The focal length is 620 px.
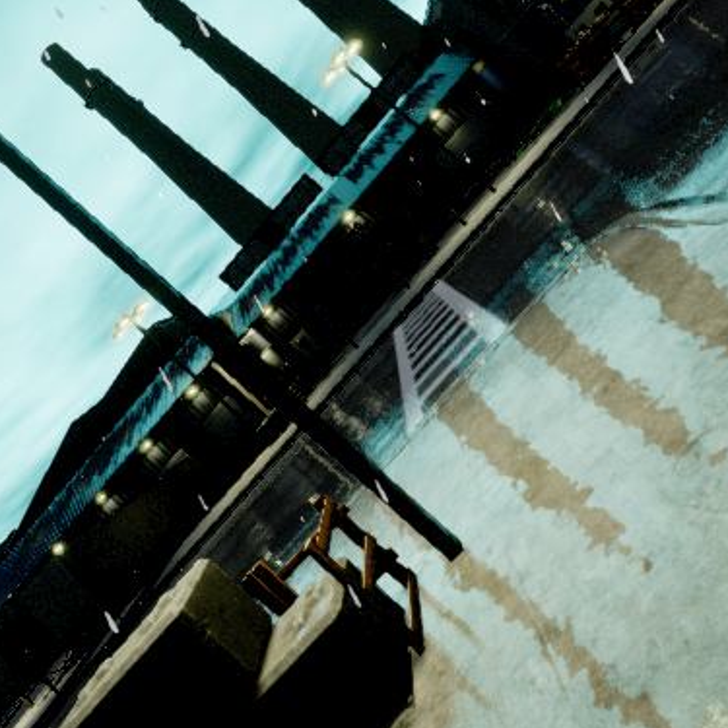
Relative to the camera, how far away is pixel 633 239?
8672 mm

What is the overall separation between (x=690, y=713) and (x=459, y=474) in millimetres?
4612

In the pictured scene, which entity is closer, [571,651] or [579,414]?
[571,651]

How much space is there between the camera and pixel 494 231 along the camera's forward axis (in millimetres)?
22347

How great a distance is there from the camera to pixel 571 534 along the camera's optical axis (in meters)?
5.19

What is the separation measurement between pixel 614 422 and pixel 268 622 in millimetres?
3845

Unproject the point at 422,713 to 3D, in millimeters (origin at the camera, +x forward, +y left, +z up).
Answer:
(5210, -392, -2569)

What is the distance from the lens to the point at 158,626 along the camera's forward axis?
228 inches

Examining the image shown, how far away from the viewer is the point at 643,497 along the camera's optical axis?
4.78 meters

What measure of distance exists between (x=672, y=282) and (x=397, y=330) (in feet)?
60.9

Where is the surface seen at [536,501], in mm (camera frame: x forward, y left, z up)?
(5978, -1494, -1160)

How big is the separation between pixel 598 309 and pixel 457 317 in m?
8.82

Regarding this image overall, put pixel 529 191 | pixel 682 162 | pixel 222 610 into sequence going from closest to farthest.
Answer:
pixel 222 610
pixel 682 162
pixel 529 191

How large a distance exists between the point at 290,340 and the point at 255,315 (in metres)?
6.38

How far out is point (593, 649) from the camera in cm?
420

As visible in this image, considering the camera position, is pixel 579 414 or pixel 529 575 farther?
pixel 579 414

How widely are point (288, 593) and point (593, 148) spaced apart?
1566cm

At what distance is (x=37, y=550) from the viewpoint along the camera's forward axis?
39.0 meters

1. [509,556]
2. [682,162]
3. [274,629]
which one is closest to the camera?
[509,556]

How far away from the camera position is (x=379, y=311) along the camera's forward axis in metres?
37.8

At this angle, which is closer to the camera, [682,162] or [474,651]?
[474,651]

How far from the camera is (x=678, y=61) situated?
16452 millimetres

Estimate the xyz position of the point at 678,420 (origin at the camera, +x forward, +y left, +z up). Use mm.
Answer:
(5060, -2323, -363)
